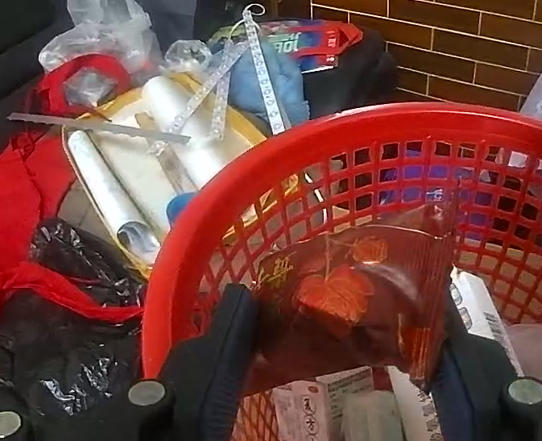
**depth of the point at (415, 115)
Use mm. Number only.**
206

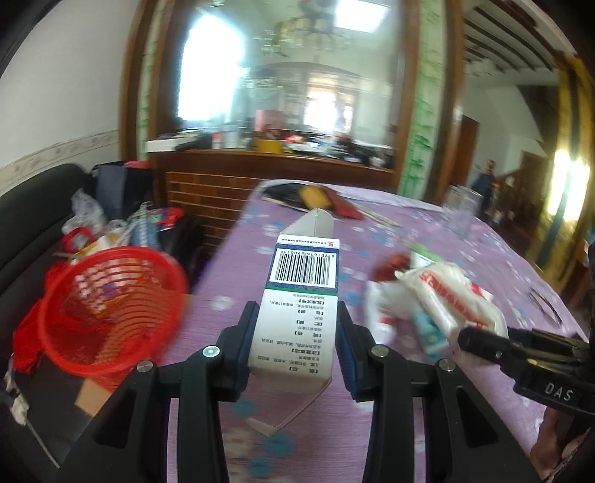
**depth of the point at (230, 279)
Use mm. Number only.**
301

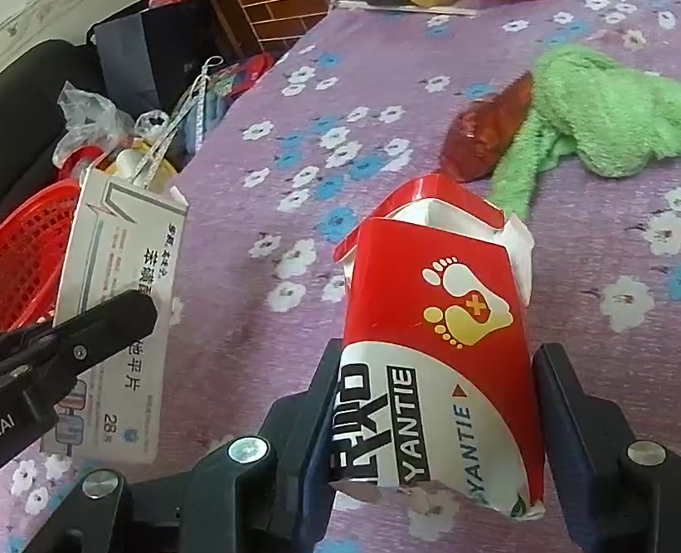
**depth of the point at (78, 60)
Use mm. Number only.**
1140

